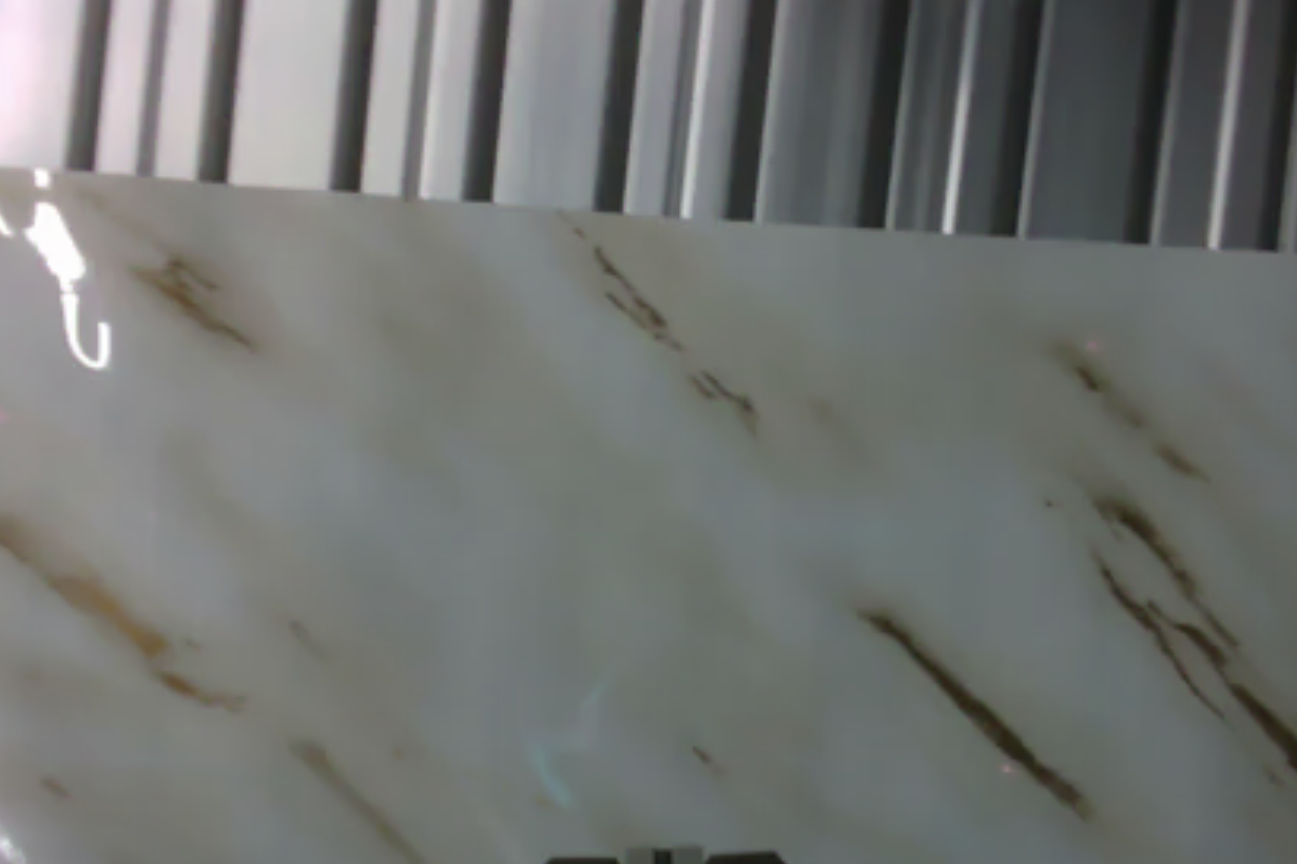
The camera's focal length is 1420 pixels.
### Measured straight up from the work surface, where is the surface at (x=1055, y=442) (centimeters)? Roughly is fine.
0 centimeters

